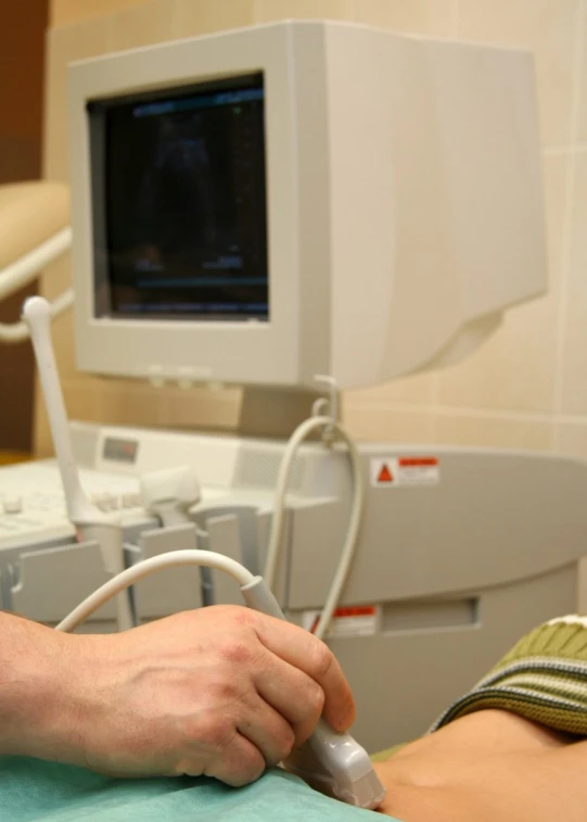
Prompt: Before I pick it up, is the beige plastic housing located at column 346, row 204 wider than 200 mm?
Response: Yep

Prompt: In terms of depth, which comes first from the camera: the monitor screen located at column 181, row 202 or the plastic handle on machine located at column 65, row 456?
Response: Of the plastic handle on machine located at column 65, row 456 and the monitor screen located at column 181, row 202, the one nearer the lens is the plastic handle on machine.

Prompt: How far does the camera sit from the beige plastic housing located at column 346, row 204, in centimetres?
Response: The camera sees the beige plastic housing located at column 346, row 204 at a depth of 128 cm.

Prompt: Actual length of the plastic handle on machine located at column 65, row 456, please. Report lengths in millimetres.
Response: Based on the photo, the length of the plastic handle on machine located at column 65, row 456 is estimated at 274 mm.

